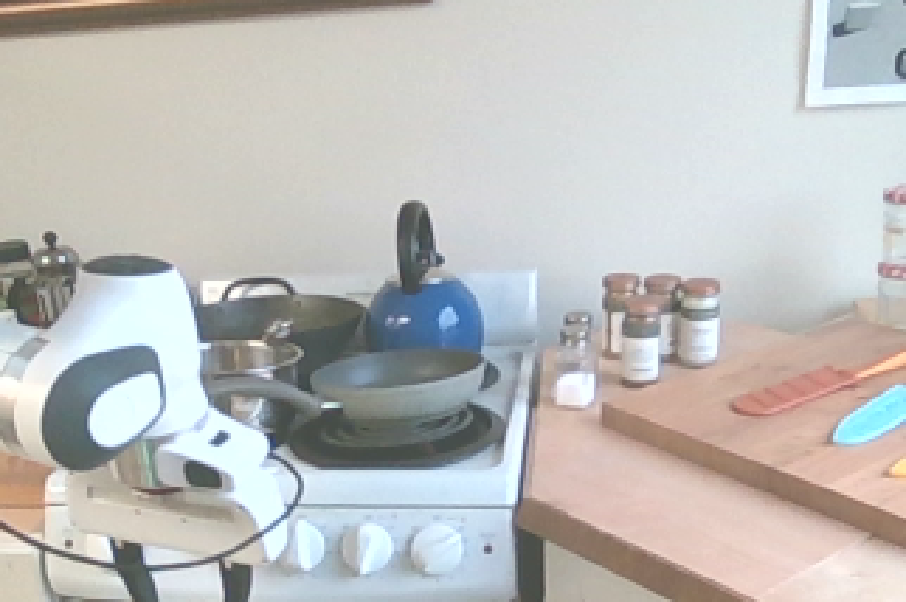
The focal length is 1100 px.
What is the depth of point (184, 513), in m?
0.898
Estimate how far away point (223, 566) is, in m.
0.921
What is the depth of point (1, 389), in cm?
75.0
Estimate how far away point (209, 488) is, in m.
0.861
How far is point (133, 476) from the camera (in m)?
0.863
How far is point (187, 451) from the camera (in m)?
0.848
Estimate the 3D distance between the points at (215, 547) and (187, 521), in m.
0.031
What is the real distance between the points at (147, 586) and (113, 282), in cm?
31.5
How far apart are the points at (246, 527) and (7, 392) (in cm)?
22.1
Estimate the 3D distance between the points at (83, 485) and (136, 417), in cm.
17.3
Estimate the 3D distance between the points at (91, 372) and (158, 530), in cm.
21.2
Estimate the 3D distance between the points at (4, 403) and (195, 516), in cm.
19.9
